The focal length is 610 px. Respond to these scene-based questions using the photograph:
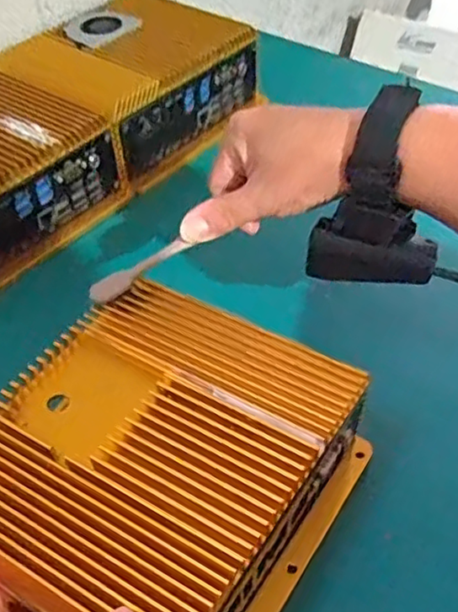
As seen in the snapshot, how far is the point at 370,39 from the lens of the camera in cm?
101.5

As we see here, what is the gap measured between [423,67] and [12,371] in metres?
0.739

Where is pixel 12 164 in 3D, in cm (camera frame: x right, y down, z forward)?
(-15.7, -9.5, 47.2)

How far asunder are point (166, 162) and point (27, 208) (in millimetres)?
139

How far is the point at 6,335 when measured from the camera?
0.610 m

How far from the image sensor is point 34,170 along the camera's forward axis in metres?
0.474

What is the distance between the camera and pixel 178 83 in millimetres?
561

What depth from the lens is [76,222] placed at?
523 mm

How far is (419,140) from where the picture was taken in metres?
0.328

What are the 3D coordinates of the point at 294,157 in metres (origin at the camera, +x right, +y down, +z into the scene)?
(0.035, -0.075, 0.359)

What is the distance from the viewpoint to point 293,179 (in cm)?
36.0

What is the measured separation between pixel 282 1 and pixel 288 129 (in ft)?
2.211

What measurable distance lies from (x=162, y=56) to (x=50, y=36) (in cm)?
11.2

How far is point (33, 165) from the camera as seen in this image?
474mm

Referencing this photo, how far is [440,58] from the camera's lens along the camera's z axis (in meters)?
0.970

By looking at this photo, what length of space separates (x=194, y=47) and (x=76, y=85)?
11.5 cm

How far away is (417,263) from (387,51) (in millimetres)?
756

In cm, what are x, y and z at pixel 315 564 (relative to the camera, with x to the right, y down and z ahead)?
(4.9, 14.8, 32.5)
